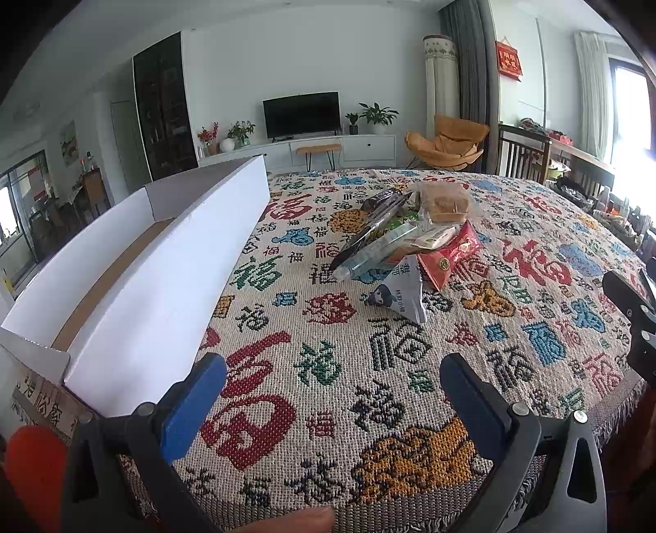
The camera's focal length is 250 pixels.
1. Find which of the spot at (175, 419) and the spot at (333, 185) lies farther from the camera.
The spot at (333, 185).
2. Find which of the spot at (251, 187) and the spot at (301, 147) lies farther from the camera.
The spot at (301, 147).
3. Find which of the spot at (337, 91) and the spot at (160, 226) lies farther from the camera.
The spot at (337, 91).
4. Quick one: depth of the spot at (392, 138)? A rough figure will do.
244 cm.
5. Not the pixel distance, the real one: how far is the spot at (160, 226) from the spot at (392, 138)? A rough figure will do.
270 cm.
